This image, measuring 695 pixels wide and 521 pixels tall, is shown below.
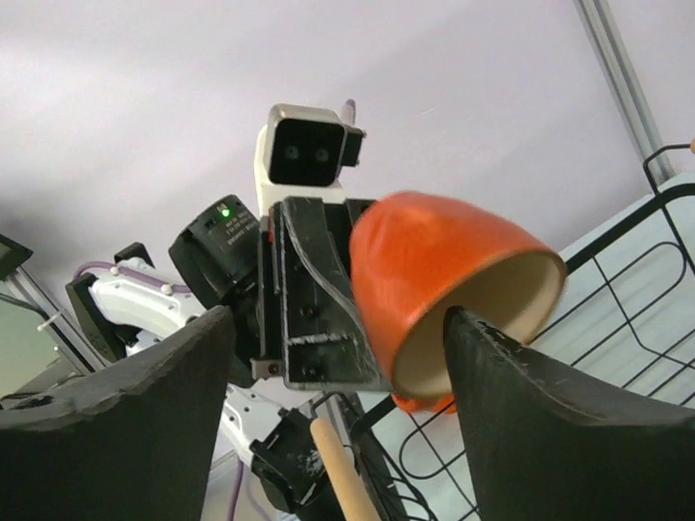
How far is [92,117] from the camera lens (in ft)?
2.317

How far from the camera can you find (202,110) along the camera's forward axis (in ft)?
2.392

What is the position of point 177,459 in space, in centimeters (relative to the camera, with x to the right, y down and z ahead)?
(-3.5, 4.1, 9.5)

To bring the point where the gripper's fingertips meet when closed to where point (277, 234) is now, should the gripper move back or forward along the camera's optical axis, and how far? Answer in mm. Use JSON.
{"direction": "forward", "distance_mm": 96}

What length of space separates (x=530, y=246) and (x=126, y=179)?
734 millimetres

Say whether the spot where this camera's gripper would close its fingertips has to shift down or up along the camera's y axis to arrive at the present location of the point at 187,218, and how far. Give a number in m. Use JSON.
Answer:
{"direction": "up", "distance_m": 0.086}

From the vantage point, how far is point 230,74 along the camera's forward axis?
726mm

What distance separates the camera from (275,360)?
24.0cm

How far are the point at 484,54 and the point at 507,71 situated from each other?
0.049 metres

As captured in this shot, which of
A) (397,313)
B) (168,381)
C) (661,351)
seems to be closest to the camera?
(168,381)

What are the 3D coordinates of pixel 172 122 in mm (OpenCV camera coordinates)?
(-275, -217, 725)

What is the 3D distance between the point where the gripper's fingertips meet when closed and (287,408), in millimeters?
418

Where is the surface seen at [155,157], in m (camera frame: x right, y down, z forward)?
(-0.304, -0.162, 0.732)

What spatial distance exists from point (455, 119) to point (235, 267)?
60.2 cm

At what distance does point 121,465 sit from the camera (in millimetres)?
70

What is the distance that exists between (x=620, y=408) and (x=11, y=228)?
34.11 inches

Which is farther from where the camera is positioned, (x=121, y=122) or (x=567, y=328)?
(x=121, y=122)

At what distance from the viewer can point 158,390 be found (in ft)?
0.280

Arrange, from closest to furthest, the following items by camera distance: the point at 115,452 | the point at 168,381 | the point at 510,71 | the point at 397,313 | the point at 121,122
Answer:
the point at 115,452 → the point at 168,381 → the point at 397,313 → the point at 121,122 → the point at 510,71

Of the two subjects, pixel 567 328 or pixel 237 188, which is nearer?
pixel 567 328

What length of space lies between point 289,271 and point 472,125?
66.1cm

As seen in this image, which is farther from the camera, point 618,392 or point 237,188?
point 237,188

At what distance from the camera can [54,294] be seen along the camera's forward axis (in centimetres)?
74.3

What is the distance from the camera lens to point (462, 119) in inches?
31.45

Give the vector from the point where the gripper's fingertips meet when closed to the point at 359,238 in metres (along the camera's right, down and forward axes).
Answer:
(0.008, -0.026, 0.008)

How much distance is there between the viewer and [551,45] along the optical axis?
2.622 feet

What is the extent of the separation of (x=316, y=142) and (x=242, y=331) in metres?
0.154
